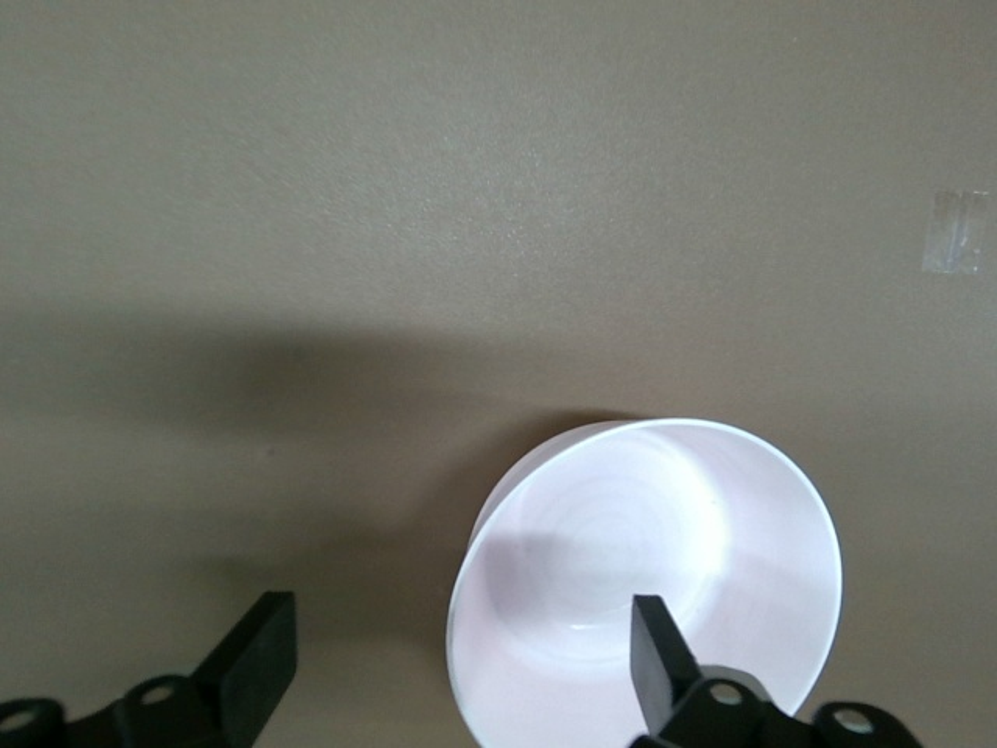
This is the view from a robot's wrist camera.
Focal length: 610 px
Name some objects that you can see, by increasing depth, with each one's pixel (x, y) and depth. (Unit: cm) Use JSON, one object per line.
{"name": "white bowl", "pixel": [712, 519], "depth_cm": 20.8}
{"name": "clear tape piece", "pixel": [957, 226], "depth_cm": 21.1}

